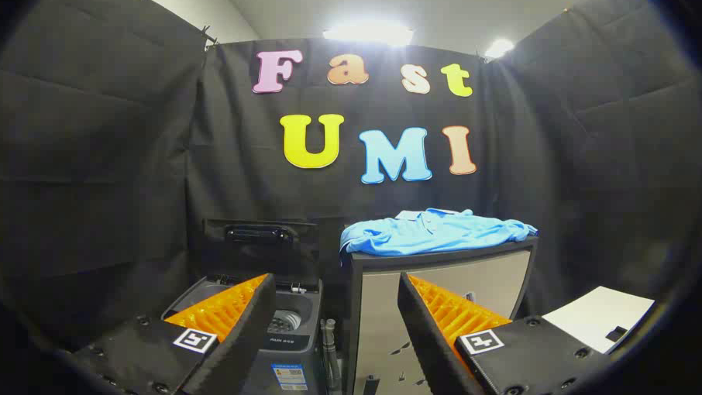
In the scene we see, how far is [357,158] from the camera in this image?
4.067 feet

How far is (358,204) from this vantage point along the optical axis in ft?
4.01

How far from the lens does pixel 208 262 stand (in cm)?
67.8

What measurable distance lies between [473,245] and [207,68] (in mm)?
1524

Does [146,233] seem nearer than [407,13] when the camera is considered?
Yes

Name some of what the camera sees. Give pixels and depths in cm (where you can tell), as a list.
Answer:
- open washing machine [276, 324]
- blue garment [435, 231]: 49.1 cm
- white sheet [597, 316]
- grey cabinet [381, 329]: 42.0 cm

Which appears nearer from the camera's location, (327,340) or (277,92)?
(327,340)

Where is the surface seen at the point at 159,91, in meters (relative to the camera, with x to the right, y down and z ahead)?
(-0.858, -0.522, 0.791)

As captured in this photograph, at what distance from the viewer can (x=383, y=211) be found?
1.22m

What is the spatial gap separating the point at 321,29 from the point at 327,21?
19.6cm

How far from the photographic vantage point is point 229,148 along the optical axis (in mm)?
1103

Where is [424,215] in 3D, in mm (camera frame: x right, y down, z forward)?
(174, 51, 586)

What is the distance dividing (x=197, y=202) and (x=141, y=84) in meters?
0.68

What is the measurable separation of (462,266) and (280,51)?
1.50m

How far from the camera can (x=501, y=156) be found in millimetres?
1224

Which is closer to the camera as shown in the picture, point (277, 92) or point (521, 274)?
point (521, 274)

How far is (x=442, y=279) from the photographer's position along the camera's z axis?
40.4 cm

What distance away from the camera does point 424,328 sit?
99 mm
